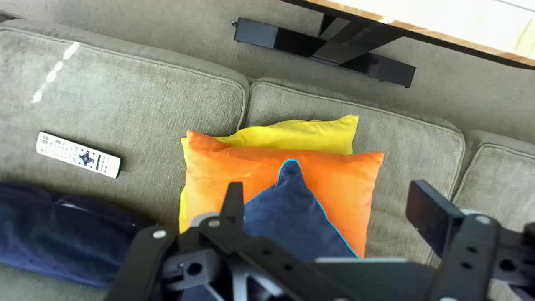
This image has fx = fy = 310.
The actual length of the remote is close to 7.8 inches.
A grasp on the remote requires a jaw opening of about 2.0 inches.
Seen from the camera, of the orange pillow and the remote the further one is the remote.
